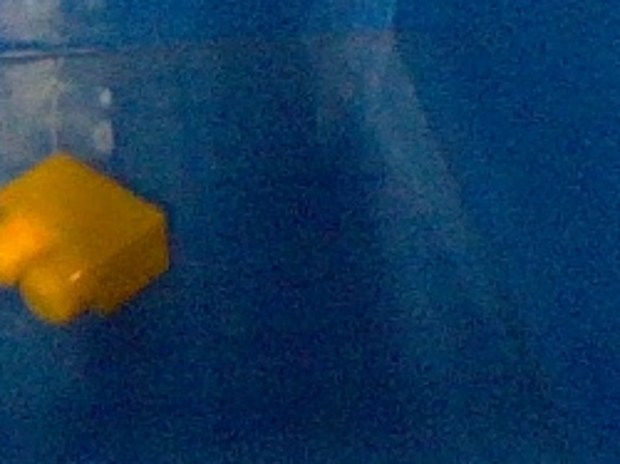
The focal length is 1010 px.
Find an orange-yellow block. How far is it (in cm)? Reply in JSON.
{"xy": [70, 239], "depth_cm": 39.1}
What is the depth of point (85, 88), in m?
0.52
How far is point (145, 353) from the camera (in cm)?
38.8
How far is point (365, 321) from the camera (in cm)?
40.3
